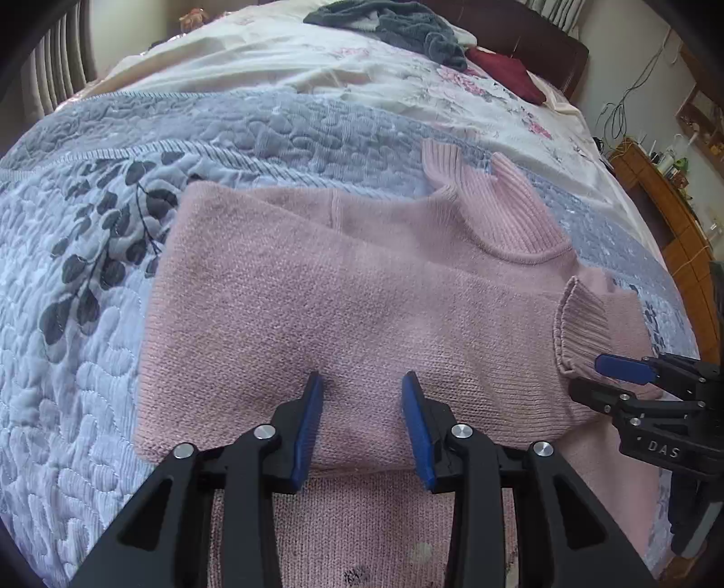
Query: I need to know which of the surface at 327,536 and the pink sweater at 343,289 is farther from the camera.
Result: Of the surface at 327,536 and the pink sweater at 343,289, the more distant from the viewpoint is the pink sweater at 343,289.
Query: Find the distance between the surface at 401,412 and the camera. A rough figure will do.
Result: The z-distance from the camera to the surface at 401,412 is 0.12m.
Query: How far into the scene is the surface at 154,282, counting from the camera? A rough figure will do.
Result: In camera coordinates, the surface at 154,282 has a depth of 0.11m.
Query: What's the distance to the surface at 300,206 from the camera position? A rough figure will do.
Result: Along the camera's viewing axis, the surface at 300,206 is 0.18m out.
Query: How far is the surface at 397,156 from where the picture was taken? A rough figure will do.
Result: The surface at 397,156 appears at a camera distance of 0.25m.
